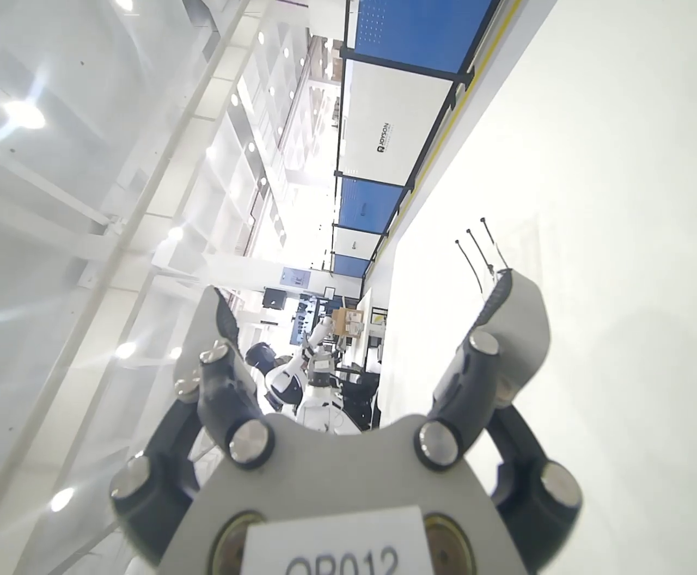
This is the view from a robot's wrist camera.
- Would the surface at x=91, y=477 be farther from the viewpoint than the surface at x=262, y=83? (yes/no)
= No.
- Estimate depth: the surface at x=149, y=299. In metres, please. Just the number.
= 3.25
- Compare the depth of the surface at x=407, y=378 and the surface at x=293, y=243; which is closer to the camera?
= surface at x=407, y=378
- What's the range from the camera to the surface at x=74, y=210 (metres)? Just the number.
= 2.41
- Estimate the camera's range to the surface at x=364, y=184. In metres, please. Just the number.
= 3.27
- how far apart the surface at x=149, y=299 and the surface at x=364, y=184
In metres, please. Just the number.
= 3.25
